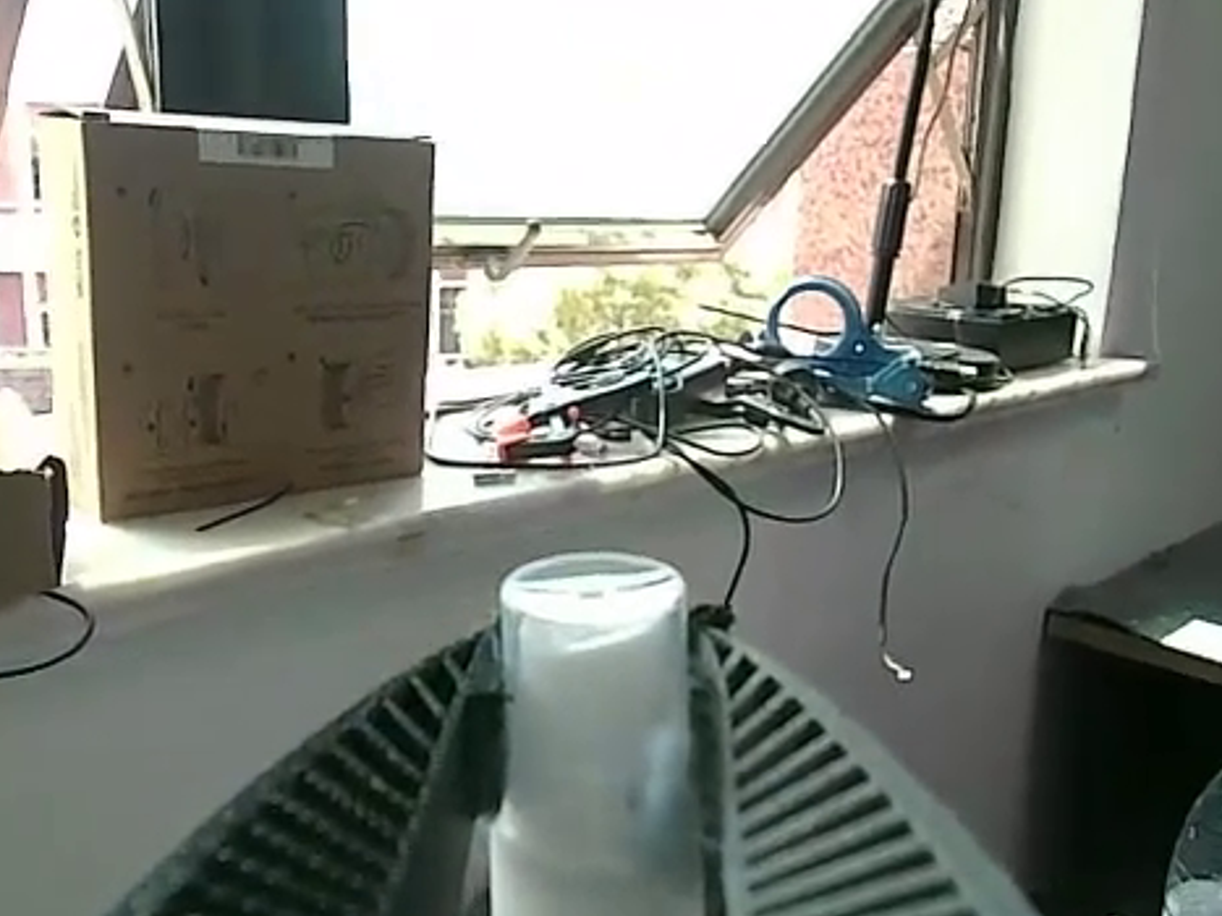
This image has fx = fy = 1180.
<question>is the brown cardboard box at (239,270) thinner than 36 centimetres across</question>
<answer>Yep</answer>
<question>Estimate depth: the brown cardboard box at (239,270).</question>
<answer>Roughly 0.563 metres from the viewpoint.</answer>
